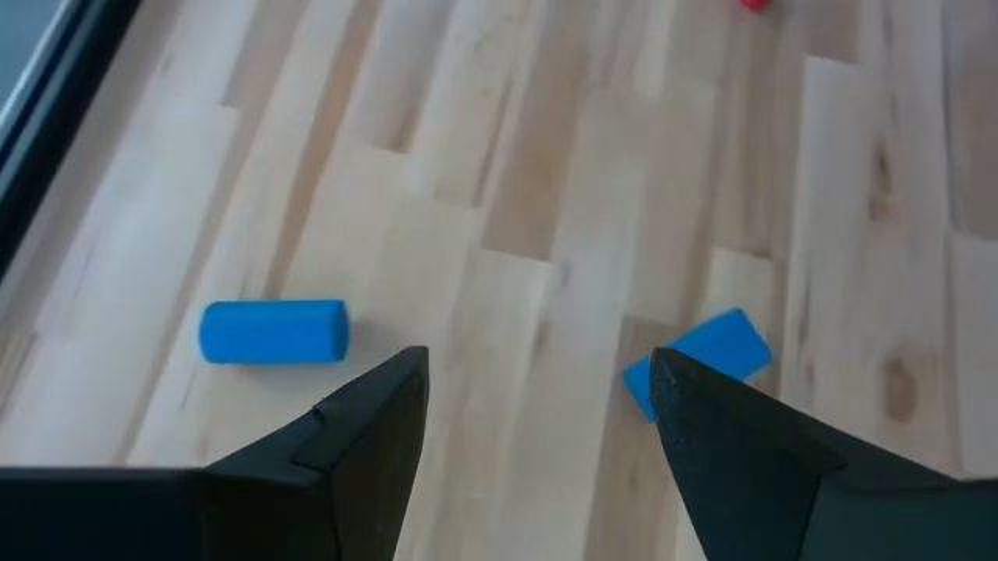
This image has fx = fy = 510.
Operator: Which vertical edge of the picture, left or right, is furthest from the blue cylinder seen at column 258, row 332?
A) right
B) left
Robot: A)
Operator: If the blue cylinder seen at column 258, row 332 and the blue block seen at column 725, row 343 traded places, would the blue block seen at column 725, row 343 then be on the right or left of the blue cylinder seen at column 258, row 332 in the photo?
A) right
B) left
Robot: B)
